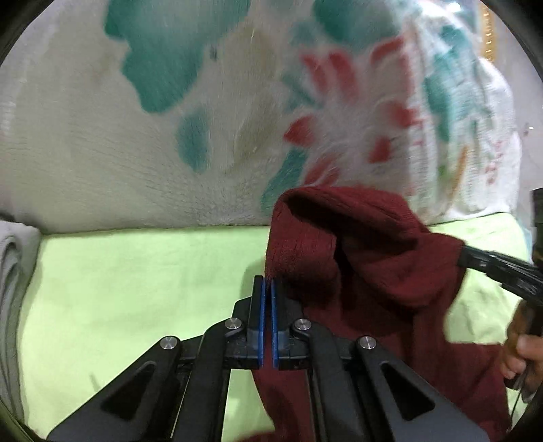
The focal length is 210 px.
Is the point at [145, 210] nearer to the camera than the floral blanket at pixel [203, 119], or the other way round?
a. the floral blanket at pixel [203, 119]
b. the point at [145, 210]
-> a. the floral blanket at pixel [203, 119]
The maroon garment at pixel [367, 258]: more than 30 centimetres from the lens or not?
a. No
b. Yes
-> a. No
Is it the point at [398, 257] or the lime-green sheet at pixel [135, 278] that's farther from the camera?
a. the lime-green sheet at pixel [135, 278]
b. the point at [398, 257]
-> a. the lime-green sheet at pixel [135, 278]
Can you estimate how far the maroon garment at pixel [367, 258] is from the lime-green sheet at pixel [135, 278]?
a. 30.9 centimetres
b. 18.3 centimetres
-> b. 18.3 centimetres
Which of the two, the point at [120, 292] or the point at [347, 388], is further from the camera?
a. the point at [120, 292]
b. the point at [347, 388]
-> a. the point at [120, 292]
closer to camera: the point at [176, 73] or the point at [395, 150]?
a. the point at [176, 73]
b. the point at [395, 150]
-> a. the point at [176, 73]
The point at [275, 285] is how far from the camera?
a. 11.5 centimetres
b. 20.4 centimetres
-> a. 11.5 centimetres
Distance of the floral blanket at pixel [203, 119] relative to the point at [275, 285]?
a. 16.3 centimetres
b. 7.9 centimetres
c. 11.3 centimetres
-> c. 11.3 centimetres
